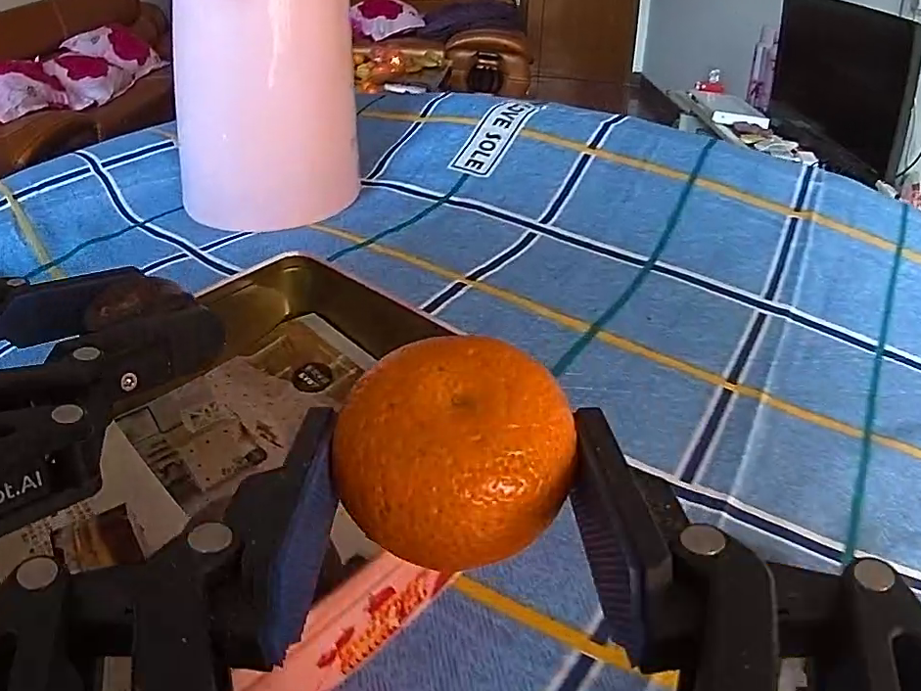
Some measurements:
Q1. Depth reading at the large orange mandarin at (456, 434)?
[A] 6 in
[B] 4 in
A1. B

Q2. depth from camera for the blue checked cloth at (837, 372)
[A] 21 in
[B] 11 in
A2. B

Q3. Check whether the large orange mandarin at (456, 434) measures more than 3.9 in from side to side.
[A] Yes
[B] No
A3. B

